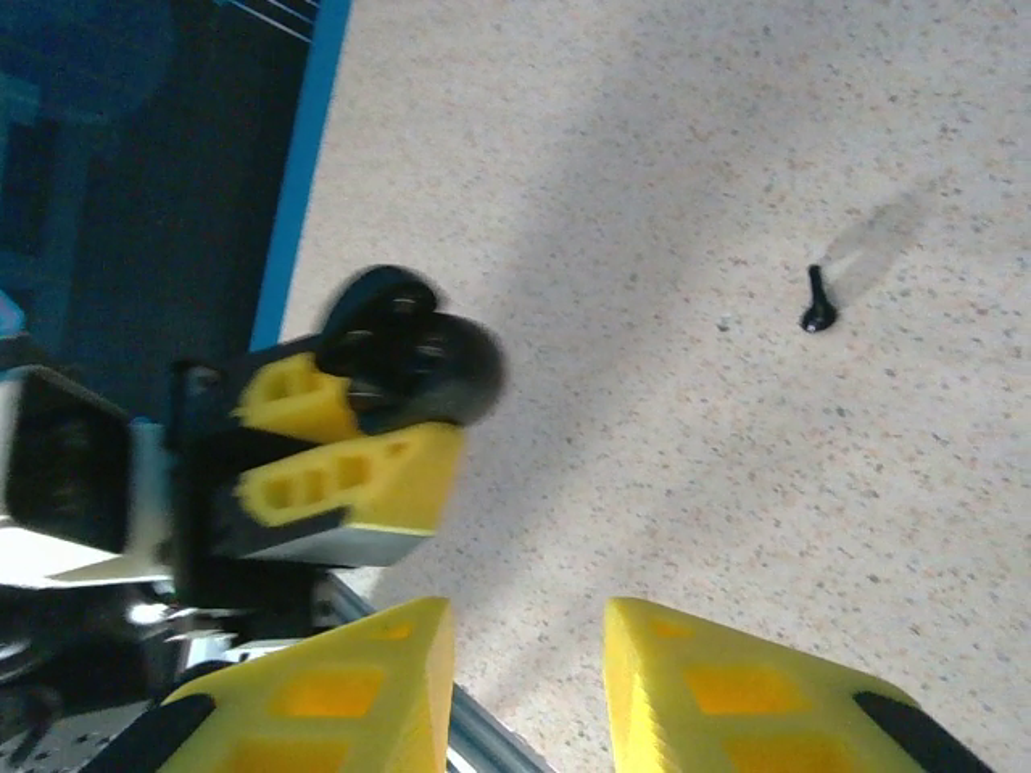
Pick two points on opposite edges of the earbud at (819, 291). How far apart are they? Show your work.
Actual size ≈ 3.1 cm
Opposite edges: (819, 266), (819, 330)
Size in the image = 330 − 266 = 64 px
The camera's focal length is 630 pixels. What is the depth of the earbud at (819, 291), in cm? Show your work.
Distance from the camera = focal length × actual size ÷ size in the image = 630 × 3.1 ÷ 64 = 30.5 cm
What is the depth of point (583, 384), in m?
0.385
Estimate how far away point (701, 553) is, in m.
0.327
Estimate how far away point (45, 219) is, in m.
0.549
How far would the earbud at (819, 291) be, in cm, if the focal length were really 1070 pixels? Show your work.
Distance from the camera = focal length × actual size ÷ size in the image = 1070 × 3.1 ÷ 64 = 51.8 cm
